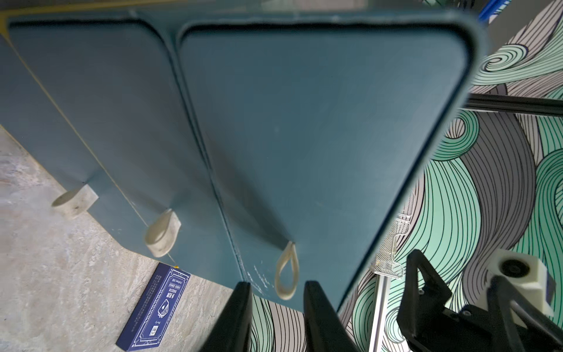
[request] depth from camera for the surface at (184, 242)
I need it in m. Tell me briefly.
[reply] The camera is 0.150 m from the surface at (184, 242).
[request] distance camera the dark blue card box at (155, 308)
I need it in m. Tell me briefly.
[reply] Looks like 0.252 m.
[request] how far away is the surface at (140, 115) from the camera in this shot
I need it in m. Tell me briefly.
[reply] Depth: 0.075 m.
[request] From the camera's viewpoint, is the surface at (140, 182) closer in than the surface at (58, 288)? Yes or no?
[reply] yes
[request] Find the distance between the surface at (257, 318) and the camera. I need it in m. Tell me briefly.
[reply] It's about 0.638 m away.
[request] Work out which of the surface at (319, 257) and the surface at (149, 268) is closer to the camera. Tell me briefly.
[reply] Should be the surface at (319, 257).
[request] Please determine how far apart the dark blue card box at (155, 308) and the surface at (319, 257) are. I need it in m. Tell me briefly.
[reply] approx 0.260 m
